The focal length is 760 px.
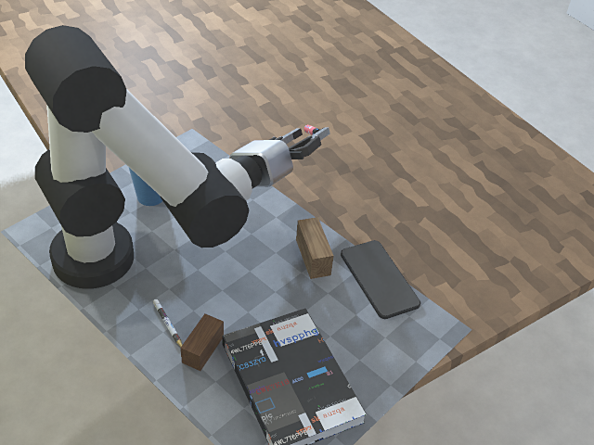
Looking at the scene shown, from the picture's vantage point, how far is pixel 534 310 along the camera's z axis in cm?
120.0

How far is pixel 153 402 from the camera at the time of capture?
5.926 feet

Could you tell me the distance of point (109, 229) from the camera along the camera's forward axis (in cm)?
116.1

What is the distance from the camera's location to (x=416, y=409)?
6.019 ft

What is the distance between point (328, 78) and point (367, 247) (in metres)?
0.500

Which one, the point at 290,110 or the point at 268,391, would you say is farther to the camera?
the point at 290,110

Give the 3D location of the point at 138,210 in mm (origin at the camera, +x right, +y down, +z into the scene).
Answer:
(-273, -20, 1304)

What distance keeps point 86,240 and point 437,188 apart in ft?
2.081

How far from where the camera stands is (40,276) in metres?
2.058

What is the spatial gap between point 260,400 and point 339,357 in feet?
0.481

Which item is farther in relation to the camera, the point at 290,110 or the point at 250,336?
the point at 290,110

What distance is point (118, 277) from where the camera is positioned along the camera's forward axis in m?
1.186

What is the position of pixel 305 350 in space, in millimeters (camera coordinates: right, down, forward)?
(13, 186, 1092)

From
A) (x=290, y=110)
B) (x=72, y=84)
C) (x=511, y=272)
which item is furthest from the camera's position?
(x=290, y=110)

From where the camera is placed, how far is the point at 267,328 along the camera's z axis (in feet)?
3.662

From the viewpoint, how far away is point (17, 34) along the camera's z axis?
1668mm

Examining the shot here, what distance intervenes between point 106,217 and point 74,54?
0.258 metres
